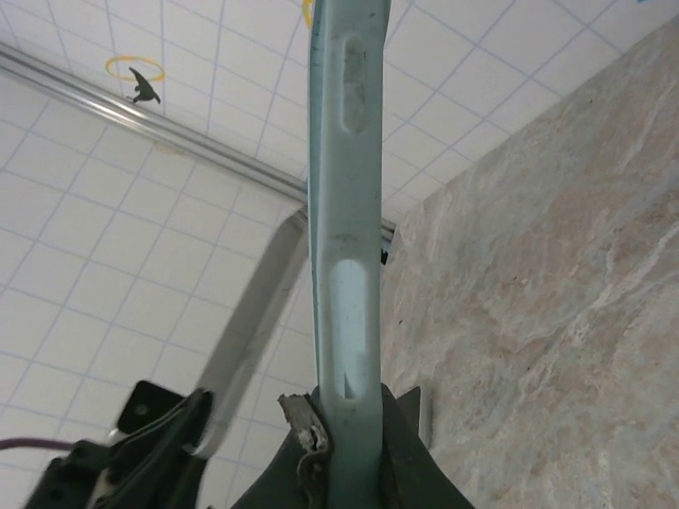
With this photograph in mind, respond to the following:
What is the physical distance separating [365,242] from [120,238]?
687 mm

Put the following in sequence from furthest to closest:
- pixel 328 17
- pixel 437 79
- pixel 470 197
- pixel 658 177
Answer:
pixel 470 197 → pixel 437 79 → pixel 658 177 → pixel 328 17

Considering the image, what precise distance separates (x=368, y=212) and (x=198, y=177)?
72.0cm

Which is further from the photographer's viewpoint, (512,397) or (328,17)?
(512,397)

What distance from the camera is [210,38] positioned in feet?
1.721

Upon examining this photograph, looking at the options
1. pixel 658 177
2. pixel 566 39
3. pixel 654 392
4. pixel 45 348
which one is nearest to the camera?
pixel 654 392

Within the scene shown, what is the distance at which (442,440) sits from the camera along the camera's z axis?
39.5cm

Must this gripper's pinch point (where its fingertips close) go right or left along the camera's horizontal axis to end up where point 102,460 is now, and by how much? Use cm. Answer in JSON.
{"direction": "left", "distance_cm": 13.5}

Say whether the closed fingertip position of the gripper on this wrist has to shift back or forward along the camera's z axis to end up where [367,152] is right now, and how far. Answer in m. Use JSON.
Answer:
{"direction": "back", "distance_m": 0.027}

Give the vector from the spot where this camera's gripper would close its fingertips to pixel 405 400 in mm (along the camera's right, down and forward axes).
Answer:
(68, 128, 370)

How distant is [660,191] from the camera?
0.285m

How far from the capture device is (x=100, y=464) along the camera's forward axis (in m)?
0.224

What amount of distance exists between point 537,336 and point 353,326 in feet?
1.037

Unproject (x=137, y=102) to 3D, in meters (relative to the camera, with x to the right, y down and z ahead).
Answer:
(-0.343, -0.254, 0.684)

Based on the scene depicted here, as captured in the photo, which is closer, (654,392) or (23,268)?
(654,392)

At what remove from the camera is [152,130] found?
0.695 m

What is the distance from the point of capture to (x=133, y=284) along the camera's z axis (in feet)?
2.109

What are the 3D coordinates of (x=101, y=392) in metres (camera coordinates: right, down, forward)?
(-0.347, 0.197, 0.588)

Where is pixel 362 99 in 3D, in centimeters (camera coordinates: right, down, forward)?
(0.3, -2.6, 6.9)

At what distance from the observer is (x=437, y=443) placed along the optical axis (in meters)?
0.400

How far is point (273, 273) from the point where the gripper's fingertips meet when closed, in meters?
0.162

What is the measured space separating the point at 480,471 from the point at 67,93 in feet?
2.547

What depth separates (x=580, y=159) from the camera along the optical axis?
0.372 meters

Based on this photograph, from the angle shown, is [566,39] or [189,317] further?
[189,317]

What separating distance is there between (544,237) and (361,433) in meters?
0.360

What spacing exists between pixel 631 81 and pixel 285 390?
1.979 ft

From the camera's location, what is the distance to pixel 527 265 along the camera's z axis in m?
0.383
